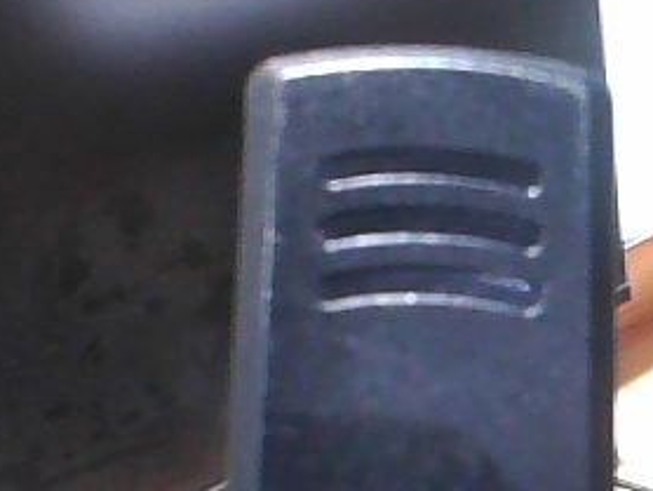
**Question:** Range to the surface at (170, 402)? A rough figure will do.
**Answer:** 22 inches

**Question:** Less than 10 inches between the lens and the monitor seen at (36, 224)?
**Answer:** no

**Question:** distance from camera to the surface at (59, 24)? A rough figure will do.
**Answer:** 20 inches

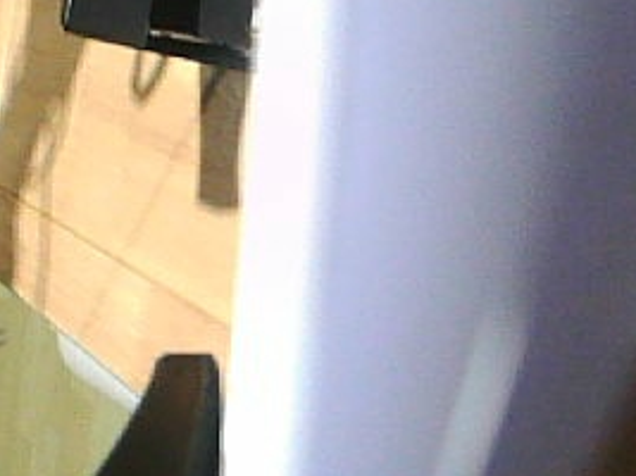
**Question:** Range to the paper seen at (513, 89)? A rough figure will do.
**Answer:** 3 inches

**Question:** Less than 1.9 inches between the lens and the surface at (194, 439)?
**Answer:** no

**Question:** distance from camera to the surface at (15, 96)? A rough figure will do.
**Answer:** 20 inches

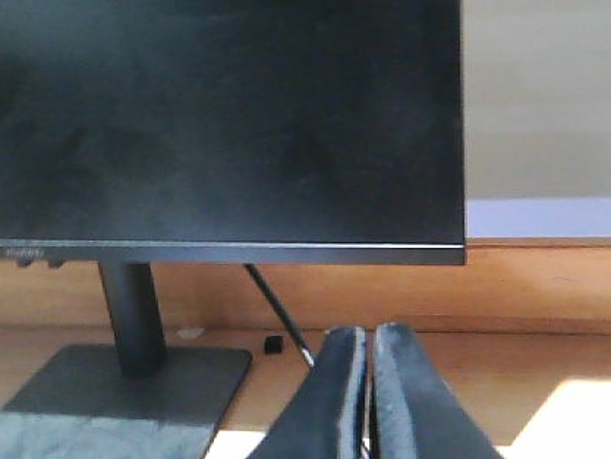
**Question:** Range to the monitor stand seen at (90, 443)? A rough figure will do.
**Answer:** 21 inches

**Question:** Less than 10 inches between the lens and the surface at (402, 135)?
**Answer:** no

**Question:** distance from camera to the surface at (299, 250)? A rough figure will do.
**Answer:** 18 inches

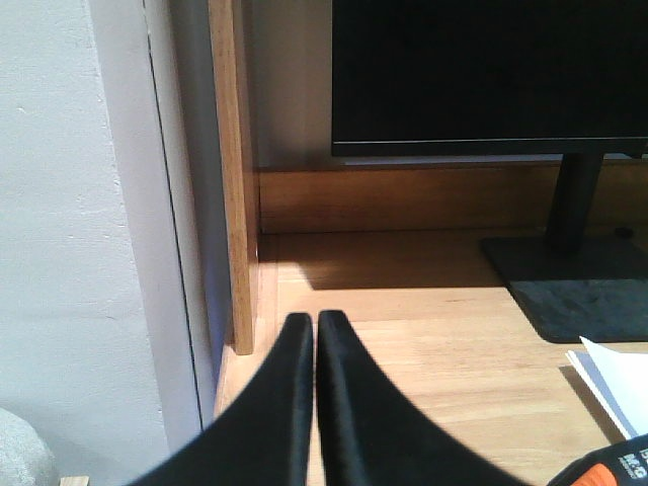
**Question:** Range to the raised side panel seen at (230, 173)? A rough figure will do.
**Answer:** 14 inches

**Question:** Less than 6 inches between the lens and the paper seen at (620, 376)?
**Answer:** no

**Question:** distance from camera to the surface at (426, 52)? A rough figure will do.
**Answer:** 15 inches

